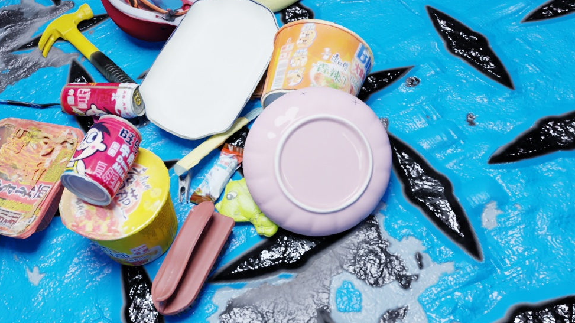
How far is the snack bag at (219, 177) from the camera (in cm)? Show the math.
Edges: (236, 146), (198, 204)
True size parallel to the image plane ≈ 9.8 cm
Size in the image = sqrt((236 - 198)^2 + (204 - 146)^2) = 69 px
Focal length ≈ 540 px
Distance = focal length * true size / size in the image = 540 * 9.8 / 69 = 76.7 cm
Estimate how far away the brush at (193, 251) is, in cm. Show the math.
Edges: (214, 205), (157, 311)
True size parallel to the image plane ≈ 15.0 cm
Size in the image = sqrt((214 - 157)^2 + (311 - 205)^2) = 120 px
Distance = focal length * true size / size in the image = 540 * 15.0 / 120 = 67.5 cm
